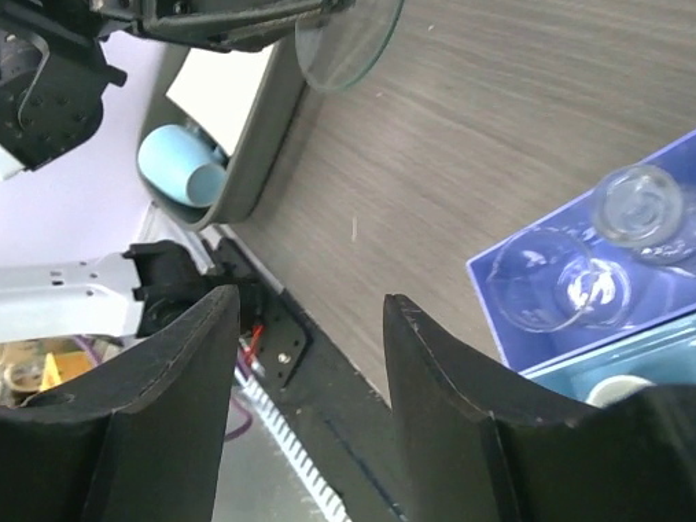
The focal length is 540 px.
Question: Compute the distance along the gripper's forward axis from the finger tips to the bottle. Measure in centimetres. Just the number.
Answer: 7.3

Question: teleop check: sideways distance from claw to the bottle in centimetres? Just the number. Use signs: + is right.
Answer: 15.5

